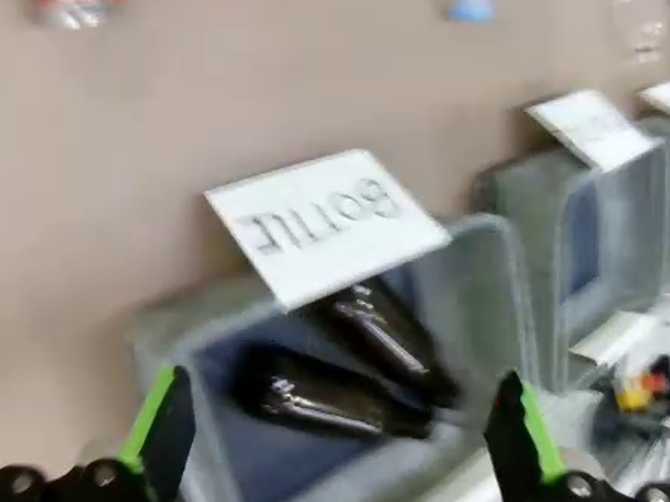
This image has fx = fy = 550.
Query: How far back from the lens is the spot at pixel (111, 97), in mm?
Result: 314 mm.
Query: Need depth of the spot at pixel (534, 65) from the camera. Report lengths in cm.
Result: 56.6 cm.
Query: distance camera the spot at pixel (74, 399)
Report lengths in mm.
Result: 322 mm.
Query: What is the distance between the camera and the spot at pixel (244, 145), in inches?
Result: 14.7 in.
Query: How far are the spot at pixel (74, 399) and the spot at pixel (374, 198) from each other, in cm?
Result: 24.3 cm.
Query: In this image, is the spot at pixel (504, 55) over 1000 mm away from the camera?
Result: Nope.
